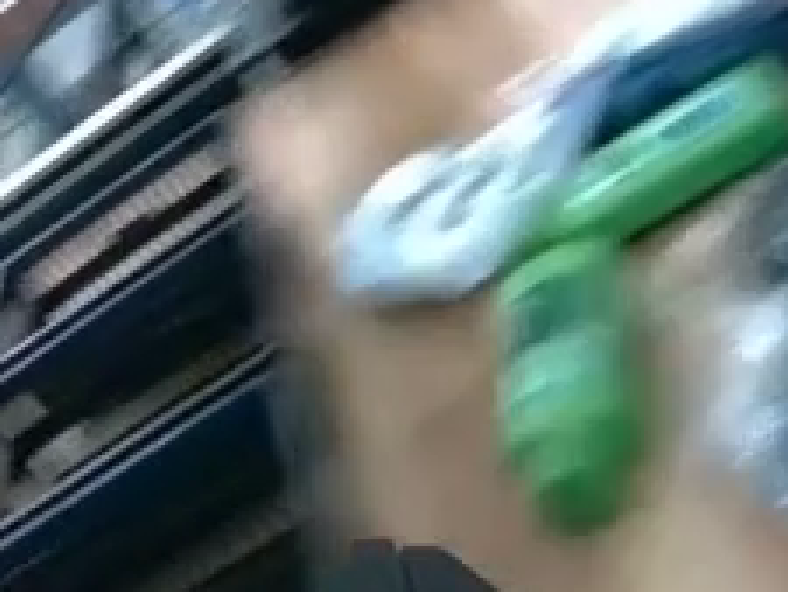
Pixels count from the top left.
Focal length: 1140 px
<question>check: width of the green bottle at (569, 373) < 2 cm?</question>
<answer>No</answer>
